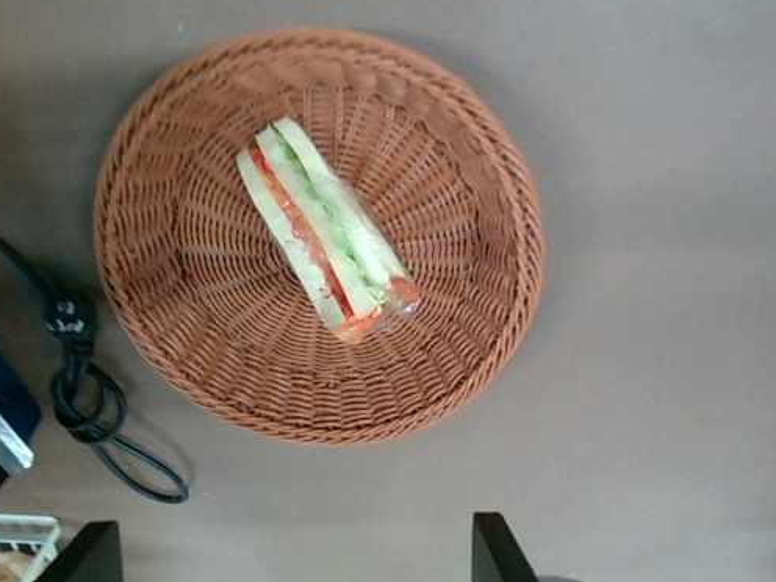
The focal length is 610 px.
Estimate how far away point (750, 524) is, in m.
0.564
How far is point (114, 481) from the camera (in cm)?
56.7
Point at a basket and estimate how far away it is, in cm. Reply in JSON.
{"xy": [210, 301], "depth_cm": 45.8}
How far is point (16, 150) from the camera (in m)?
0.424
